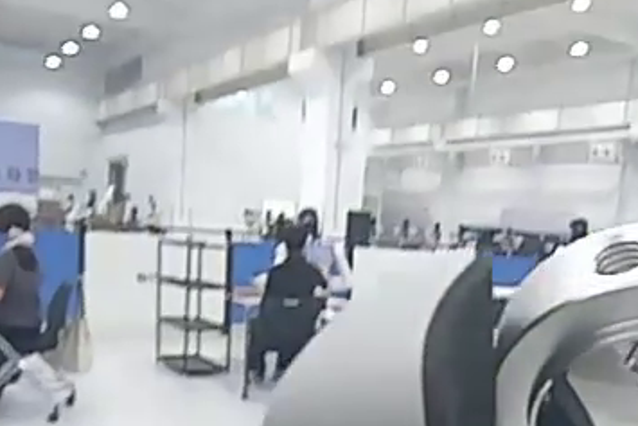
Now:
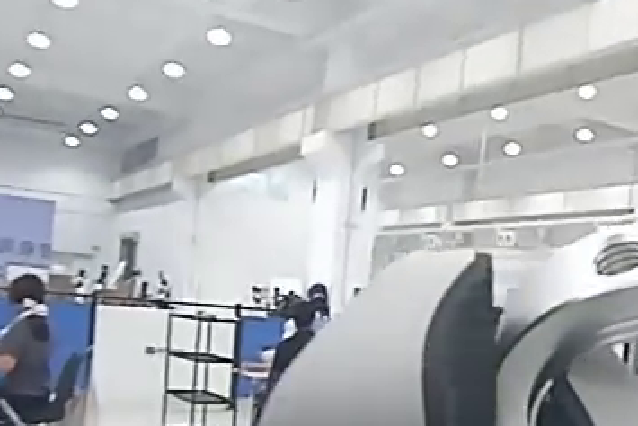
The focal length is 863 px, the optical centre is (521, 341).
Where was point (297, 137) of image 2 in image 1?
[284, 54]
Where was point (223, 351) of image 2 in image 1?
[215, 277]
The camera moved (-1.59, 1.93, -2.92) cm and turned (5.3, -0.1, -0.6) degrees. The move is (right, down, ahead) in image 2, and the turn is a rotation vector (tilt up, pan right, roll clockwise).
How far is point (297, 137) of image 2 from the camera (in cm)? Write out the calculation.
Same point in image 1: (284, 54)
Lens distortion: small
Without the rotation = (284, 54) rotated by (-5.3, 0.1, 0.6) degrees = (294, 138)
Parallax in x = 294 - 297 = -3 px, too small to triangulate
Estimated depth ≈ 763.5 cm
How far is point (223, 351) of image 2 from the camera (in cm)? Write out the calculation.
Same point in image 1: (215, 277)
Lens distortion: small
Without the rotation = (215, 277) rotated by (-5.3, 0.1, 0.6) degrees = (218, 354)
Parallax in x = 218 - 223 = -5 px, too small to triangulate
Estimated depth ≈ 628.4 cm
